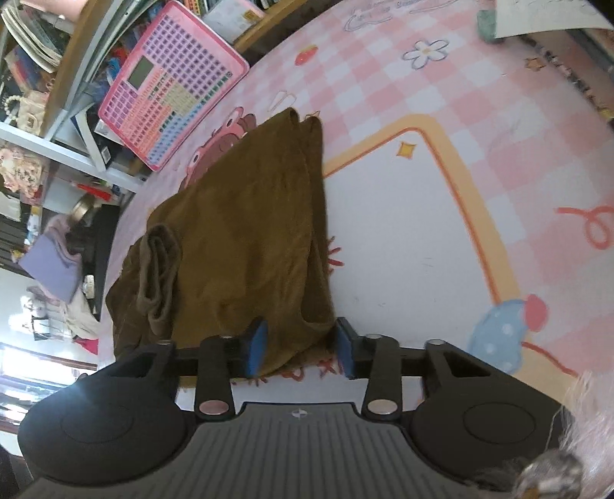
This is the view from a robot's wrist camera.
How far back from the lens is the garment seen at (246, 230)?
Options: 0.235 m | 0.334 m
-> 0.235 m
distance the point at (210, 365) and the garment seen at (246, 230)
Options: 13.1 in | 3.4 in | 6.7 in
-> 6.7 in
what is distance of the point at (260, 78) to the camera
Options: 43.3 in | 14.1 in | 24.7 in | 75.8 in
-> 14.1 in
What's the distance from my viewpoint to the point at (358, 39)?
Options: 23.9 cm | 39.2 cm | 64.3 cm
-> 23.9 cm
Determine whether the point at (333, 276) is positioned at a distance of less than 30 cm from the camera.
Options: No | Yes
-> Yes
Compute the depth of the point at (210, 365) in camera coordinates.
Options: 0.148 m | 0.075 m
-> 0.075 m
